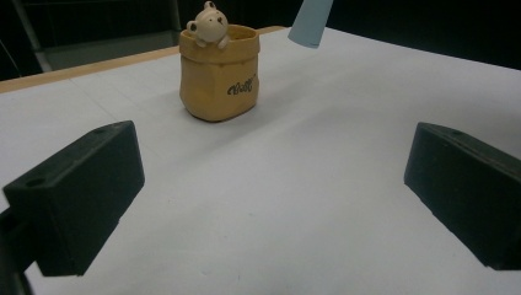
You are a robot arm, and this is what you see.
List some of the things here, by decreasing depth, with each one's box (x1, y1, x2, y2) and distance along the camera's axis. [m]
yellow ceramic pot: [179, 25, 259, 122], 0.246 m
light blue object: [289, 0, 333, 48], 0.233 m

